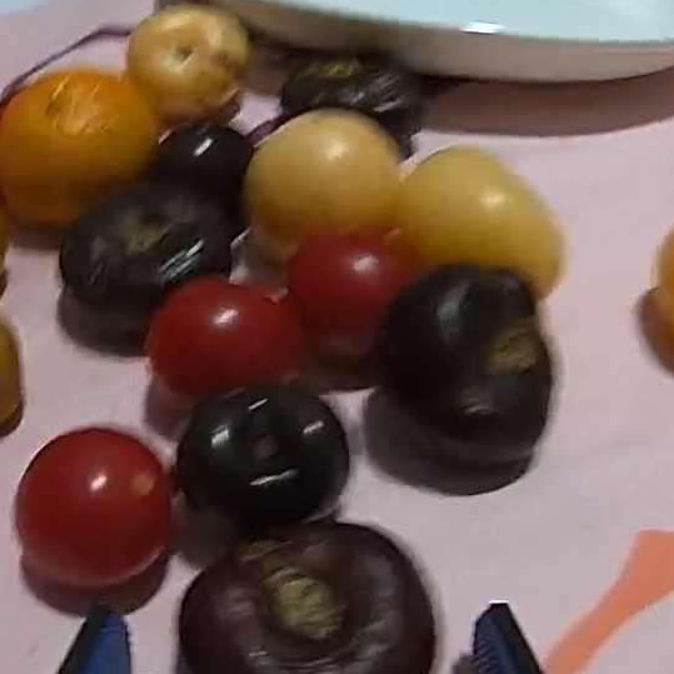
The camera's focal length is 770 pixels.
1. Which side edge, right or left, would the red tomato at (x=94, y=498) leave the frame through if it took the longest horizontal path out?
right
2. Suppose the dark purple fruit at (x=260, y=458) is rotated so it points at the red tomato at (x=94, y=498). Does it then point right or left in the camera's view?
left
3. If a gradient fades the image to black at its bottom edge, which of the dark purple fruit at (x=260, y=458) or the dark purple-brown fruit at (x=309, y=633) would be dimmed more?
the dark purple-brown fruit
